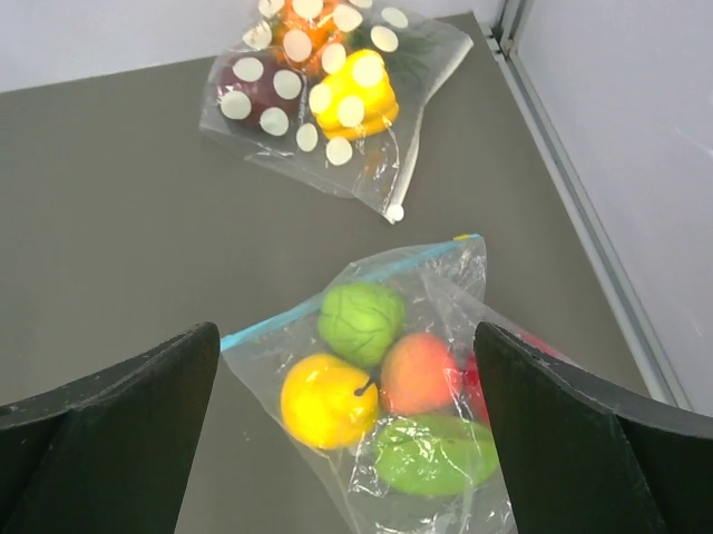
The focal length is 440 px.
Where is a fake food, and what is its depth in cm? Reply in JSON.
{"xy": [326, 401], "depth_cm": 31.7}
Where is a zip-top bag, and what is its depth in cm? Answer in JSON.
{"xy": [446, 278], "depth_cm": 41.9}
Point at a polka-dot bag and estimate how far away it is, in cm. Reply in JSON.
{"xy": [323, 100], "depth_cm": 44.7}
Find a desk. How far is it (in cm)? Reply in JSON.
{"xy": [111, 223], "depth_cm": 45.4}
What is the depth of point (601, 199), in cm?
44.2
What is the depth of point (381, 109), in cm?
43.8
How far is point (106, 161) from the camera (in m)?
0.486
